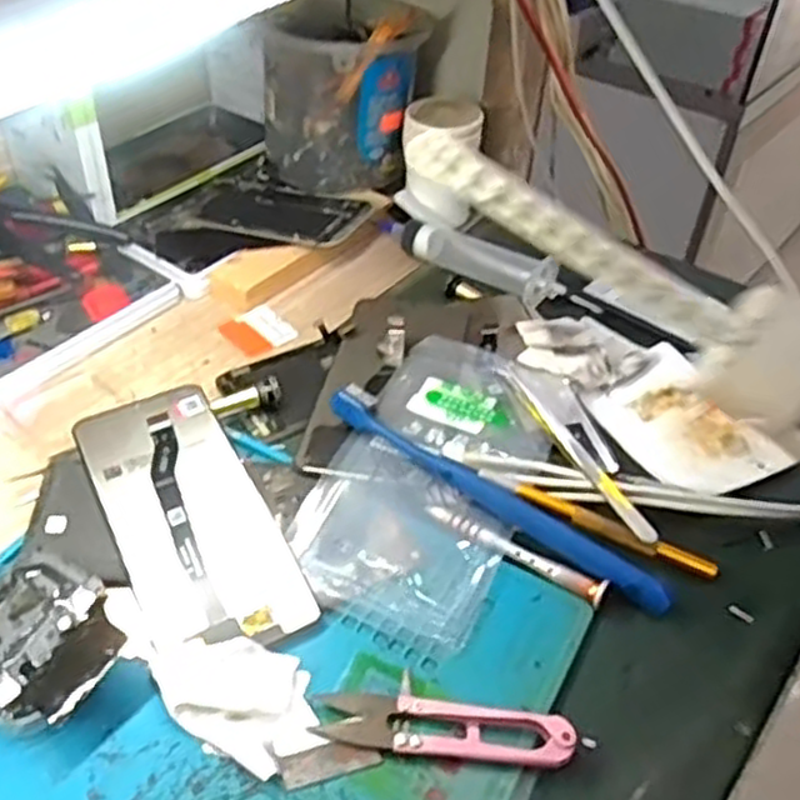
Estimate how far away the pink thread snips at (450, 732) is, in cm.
34.6
